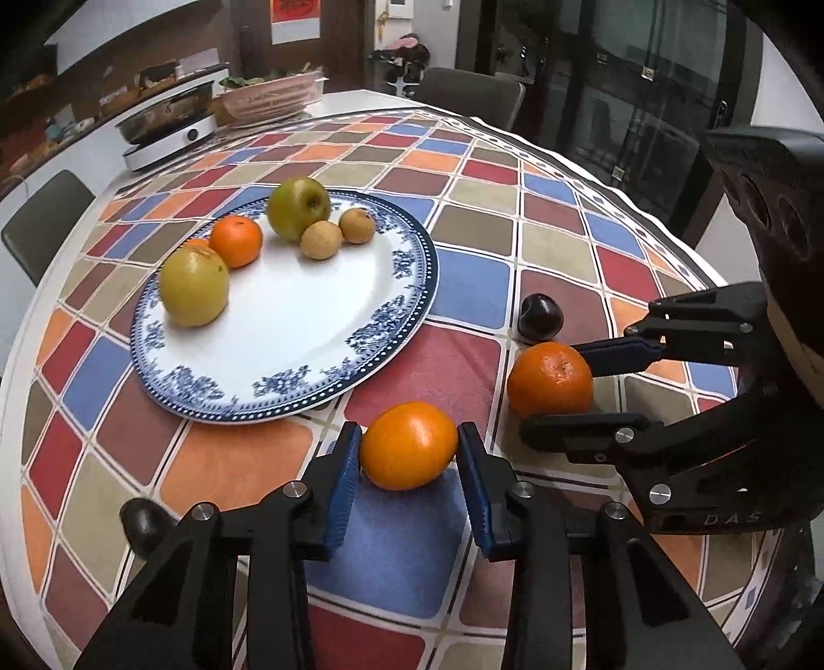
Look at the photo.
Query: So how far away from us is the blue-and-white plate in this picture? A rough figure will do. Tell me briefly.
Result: 13 cm from the camera.
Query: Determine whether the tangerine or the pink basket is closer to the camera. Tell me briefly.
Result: The tangerine, by the look of it.
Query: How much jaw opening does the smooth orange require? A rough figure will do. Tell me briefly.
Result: Something like 4 cm.
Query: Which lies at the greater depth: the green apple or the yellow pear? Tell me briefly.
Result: The green apple, it's more distant.
